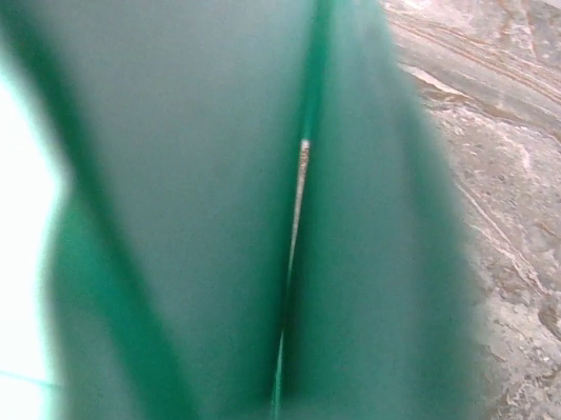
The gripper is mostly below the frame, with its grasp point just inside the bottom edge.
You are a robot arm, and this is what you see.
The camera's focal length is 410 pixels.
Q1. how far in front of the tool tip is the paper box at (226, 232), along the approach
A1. 4.5 inches

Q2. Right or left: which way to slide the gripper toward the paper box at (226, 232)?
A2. left

